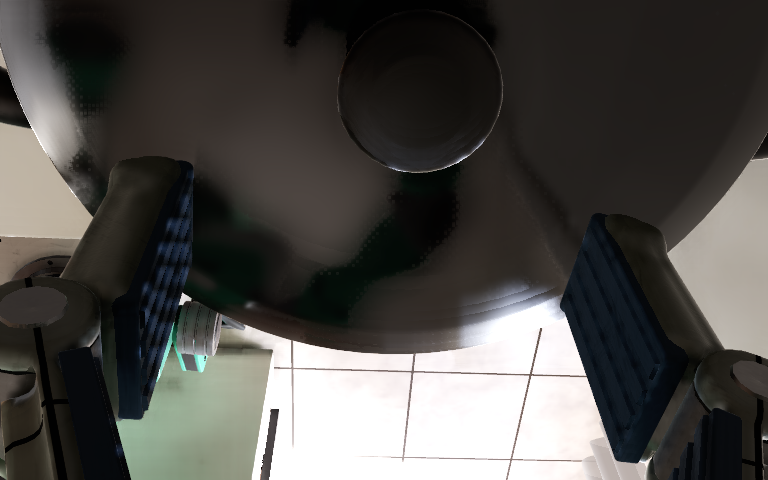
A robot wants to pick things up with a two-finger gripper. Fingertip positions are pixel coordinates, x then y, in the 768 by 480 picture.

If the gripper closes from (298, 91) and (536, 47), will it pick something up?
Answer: Yes

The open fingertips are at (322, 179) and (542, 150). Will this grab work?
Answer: No

